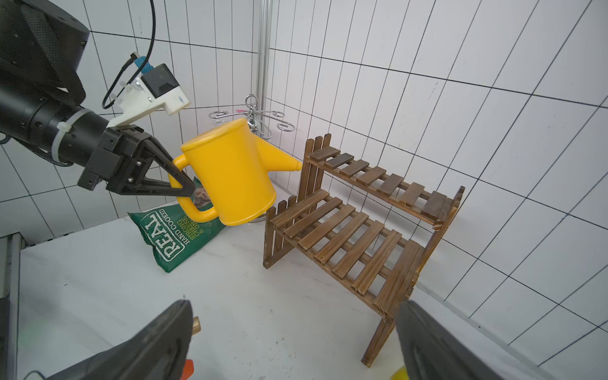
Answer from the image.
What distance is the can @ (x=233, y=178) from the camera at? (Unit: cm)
The can @ (x=233, y=178) sits about 25.8 cm away.
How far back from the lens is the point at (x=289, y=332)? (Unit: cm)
Looks like 43.6 cm.
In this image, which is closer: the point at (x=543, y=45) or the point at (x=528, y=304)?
The nearer one is the point at (x=543, y=45).
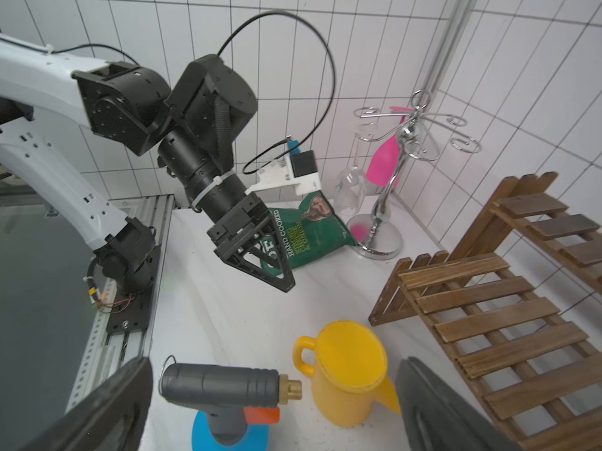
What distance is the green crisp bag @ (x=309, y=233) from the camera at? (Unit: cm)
The green crisp bag @ (x=309, y=233) sits about 62.4 cm away.
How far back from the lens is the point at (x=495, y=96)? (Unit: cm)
Looks like 60.7 cm.
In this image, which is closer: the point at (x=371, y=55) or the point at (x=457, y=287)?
The nearer one is the point at (x=457, y=287).
